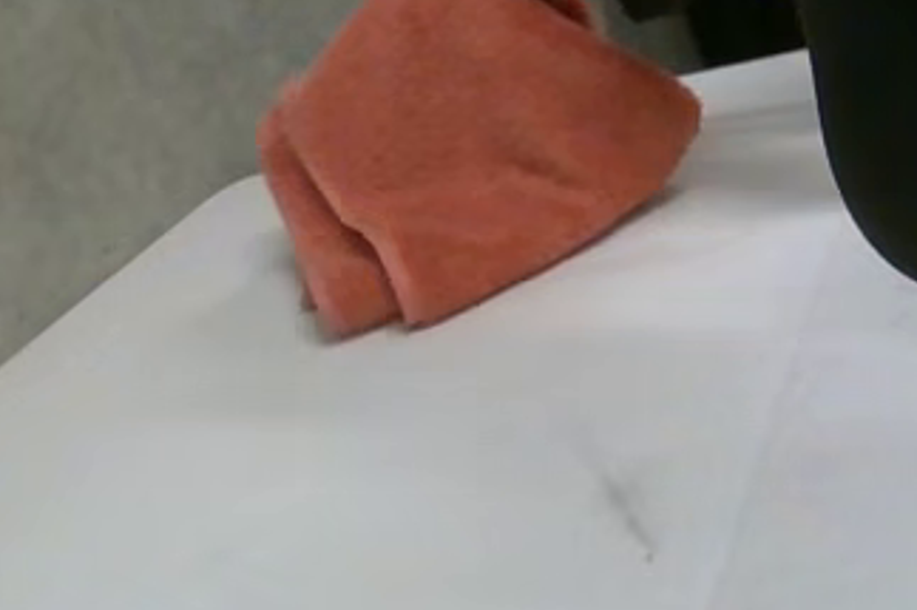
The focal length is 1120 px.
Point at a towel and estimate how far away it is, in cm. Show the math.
Position in the image: (469, 137)
Opposite edges: (335, 38), (556, 259)
Size in pixels = √((556 - 335)² + (259 - 38)²) = 313 px
Actual size ≈ 15.6 cm
Depth = focal length · actual size / size in pixels = 1120 · 15.6 / 313 = 55.8 cm
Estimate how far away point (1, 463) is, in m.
0.614
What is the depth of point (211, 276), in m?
0.757
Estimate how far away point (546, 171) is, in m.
0.547
